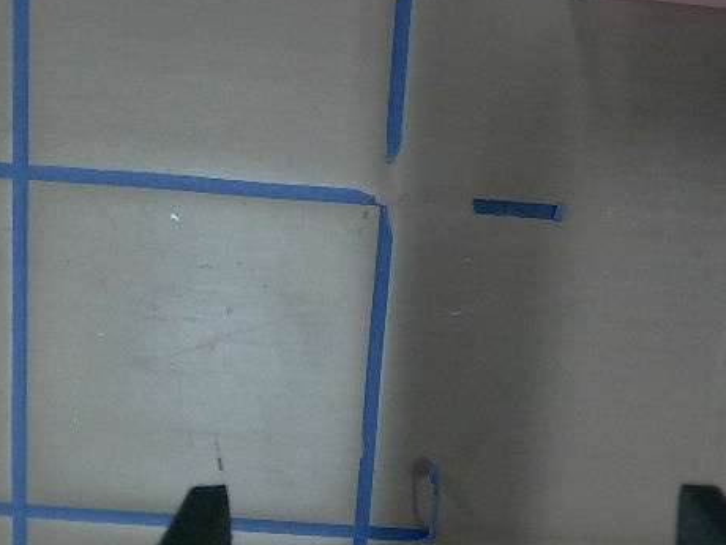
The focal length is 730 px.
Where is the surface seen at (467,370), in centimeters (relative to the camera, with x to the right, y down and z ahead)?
(7.3, 6.8, 50.7)

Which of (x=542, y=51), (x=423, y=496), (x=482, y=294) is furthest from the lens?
(x=423, y=496)

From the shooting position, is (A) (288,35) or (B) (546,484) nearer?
(A) (288,35)

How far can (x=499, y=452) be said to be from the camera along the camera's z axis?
51.9 cm

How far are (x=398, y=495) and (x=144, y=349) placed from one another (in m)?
0.204

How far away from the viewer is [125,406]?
52.0 cm

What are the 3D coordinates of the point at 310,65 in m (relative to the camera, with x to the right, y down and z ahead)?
(-0.034, -0.133, 0.467)

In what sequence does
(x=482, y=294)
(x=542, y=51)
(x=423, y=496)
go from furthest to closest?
(x=423, y=496), (x=482, y=294), (x=542, y=51)

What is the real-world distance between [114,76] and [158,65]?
0.096ft

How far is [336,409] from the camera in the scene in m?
0.516

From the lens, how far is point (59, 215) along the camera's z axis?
493 mm

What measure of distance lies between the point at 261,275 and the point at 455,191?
0.465 feet

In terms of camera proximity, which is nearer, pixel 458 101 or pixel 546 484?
pixel 458 101

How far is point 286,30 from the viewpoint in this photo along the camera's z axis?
18.23 inches

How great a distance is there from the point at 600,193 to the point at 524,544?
0.258m

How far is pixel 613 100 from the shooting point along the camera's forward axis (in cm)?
46.5

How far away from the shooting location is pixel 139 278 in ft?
1.641

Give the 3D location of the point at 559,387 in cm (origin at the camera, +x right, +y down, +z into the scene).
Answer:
(13.7, 8.0, 50.8)

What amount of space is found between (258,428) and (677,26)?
389 mm

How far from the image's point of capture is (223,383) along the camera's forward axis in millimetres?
514

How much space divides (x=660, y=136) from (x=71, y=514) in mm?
483

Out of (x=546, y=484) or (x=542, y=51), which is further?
(x=546, y=484)

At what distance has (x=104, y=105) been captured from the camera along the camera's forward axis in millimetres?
476
